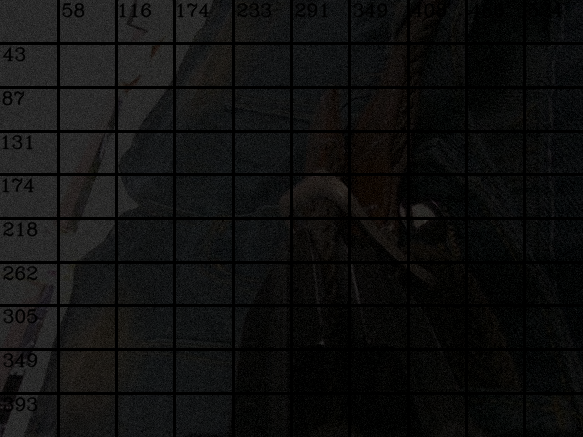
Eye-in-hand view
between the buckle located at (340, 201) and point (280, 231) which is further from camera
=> Probably point (280, 231).
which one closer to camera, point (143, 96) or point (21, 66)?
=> Point (143, 96) is closest.
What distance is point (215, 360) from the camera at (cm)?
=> Its depth is about 17.6 cm.
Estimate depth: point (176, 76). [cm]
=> About 41.3 cm from the camera.
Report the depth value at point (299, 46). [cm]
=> Around 23.3 cm.
